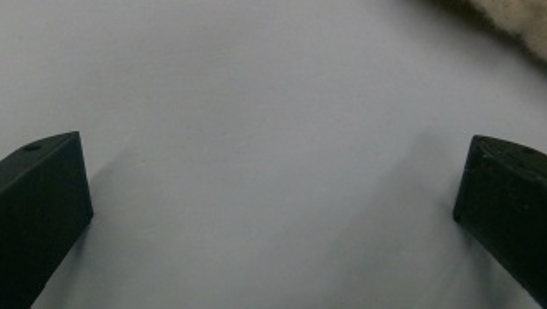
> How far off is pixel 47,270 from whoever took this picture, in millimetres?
68 millimetres.
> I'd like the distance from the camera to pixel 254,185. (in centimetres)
10.1 centimetres.
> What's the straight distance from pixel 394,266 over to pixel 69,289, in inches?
3.1 inches.
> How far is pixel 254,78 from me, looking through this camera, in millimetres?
116 millimetres.
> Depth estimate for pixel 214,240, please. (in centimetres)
9.4 centimetres.
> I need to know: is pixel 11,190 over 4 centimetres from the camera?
Yes.
